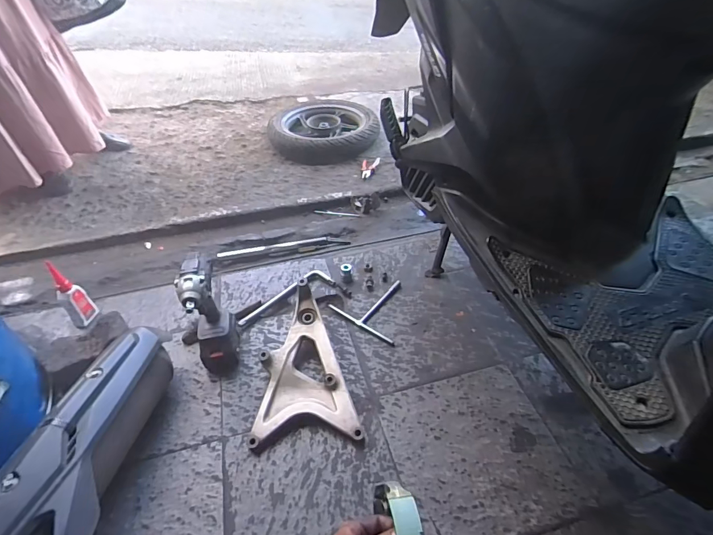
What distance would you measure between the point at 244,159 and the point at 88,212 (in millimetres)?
607

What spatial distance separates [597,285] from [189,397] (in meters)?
0.789

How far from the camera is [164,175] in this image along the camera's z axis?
1596 millimetres

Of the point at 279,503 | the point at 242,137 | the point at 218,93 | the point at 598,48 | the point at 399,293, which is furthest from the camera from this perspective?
the point at 218,93

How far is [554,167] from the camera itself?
0.615 meters

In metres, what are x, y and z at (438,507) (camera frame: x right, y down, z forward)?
(0.135, 0.397, 0.662)

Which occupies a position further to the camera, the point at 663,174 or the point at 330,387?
the point at 330,387

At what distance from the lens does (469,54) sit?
62.4cm

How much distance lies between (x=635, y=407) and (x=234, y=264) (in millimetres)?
978

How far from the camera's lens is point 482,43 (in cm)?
59.9

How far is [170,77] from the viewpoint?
2.251 meters

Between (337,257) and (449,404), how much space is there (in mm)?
518

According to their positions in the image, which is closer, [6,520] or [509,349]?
[6,520]

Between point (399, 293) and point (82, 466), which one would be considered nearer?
point (82, 466)

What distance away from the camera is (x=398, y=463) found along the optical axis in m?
0.720

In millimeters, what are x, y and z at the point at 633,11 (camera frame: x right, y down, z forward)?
(316, -293, 459)

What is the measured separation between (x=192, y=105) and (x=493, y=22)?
188.1 centimetres

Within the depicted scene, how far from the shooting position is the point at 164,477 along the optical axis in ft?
2.362

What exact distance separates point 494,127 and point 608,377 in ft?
1.288

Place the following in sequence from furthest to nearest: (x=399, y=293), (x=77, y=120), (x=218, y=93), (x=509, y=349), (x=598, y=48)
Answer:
(x=218, y=93)
(x=77, y=120)
(x=399, y=293)
(x=509, y=349)
(x=598, y=48)

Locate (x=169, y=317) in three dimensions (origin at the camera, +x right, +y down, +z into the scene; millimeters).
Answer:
(-467, 125, 1004)

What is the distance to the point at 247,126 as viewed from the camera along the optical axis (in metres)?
1.895

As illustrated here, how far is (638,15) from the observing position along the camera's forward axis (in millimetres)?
459
